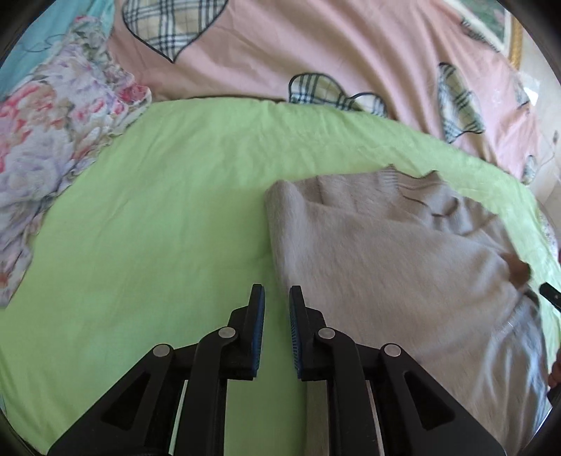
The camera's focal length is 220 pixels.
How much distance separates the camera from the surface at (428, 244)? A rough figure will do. Approximately 19 cm.
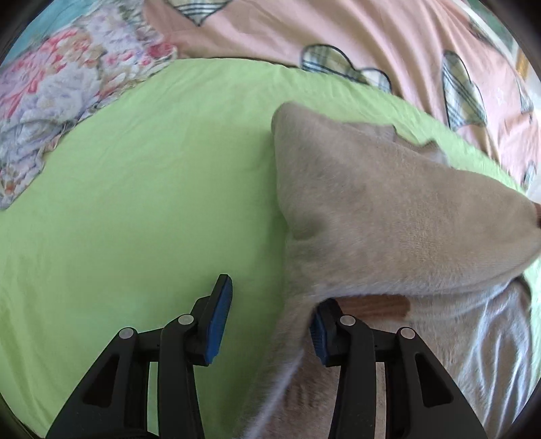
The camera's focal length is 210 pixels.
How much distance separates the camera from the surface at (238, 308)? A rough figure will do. Approximately 11 cm.
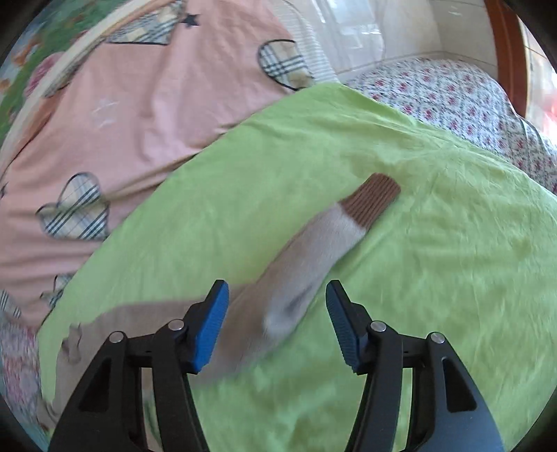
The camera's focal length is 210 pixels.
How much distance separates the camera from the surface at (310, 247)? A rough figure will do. Approximately 16 cm.
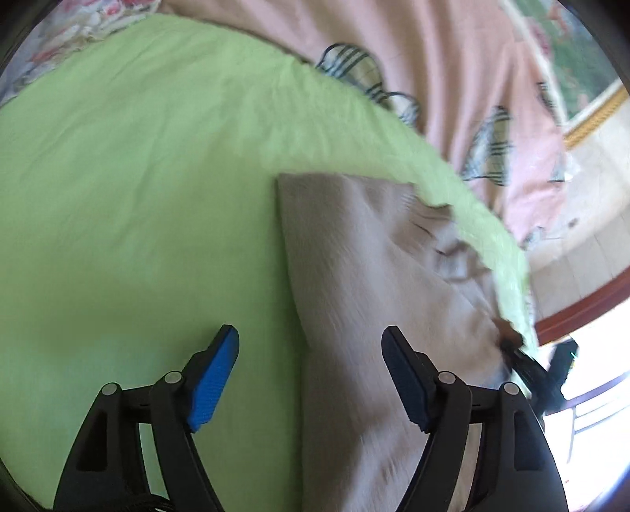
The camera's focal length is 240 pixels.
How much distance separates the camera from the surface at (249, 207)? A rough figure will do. Approximately 14 cm.
